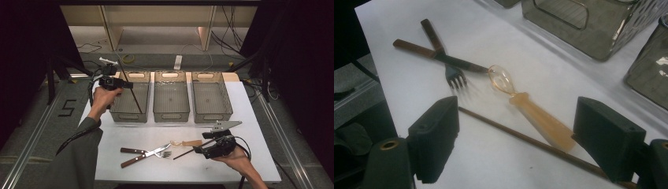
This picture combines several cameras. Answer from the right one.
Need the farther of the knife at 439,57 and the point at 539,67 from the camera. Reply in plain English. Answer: Checking the knife at 439,57 against the point at 539,67, the farther from the camera turns out to be the knife at 439,57.
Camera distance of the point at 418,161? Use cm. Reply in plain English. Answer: The camera sees the point at 418,161 at a depth of 6.6 centimetres.
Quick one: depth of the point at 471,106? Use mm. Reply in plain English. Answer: The camera is separated from the point at 471,106 by 210 millimetres.
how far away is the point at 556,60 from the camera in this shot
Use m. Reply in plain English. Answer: The estimated depth of the point at 556,60 from the camera is 0.223 metres.
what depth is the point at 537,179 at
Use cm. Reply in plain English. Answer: The depth of the point at 537,179 is 15.7 centimetres.
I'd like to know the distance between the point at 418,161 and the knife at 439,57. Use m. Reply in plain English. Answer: Between the point at 418,161 and the knife at 439,57, the distance is 0.219 metres.
